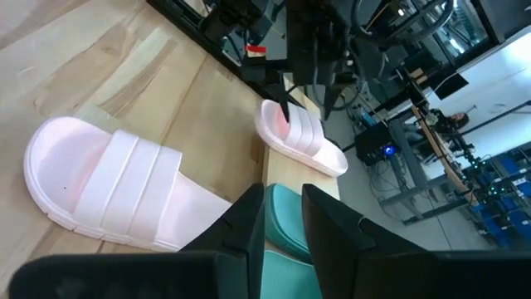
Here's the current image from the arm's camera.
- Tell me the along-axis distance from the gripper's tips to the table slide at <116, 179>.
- 4.6 in from the fingertips.
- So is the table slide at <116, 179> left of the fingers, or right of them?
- Left, judging by the image.
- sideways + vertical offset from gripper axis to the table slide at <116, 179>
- You'd move 5.6 in left and 2.1 in down.
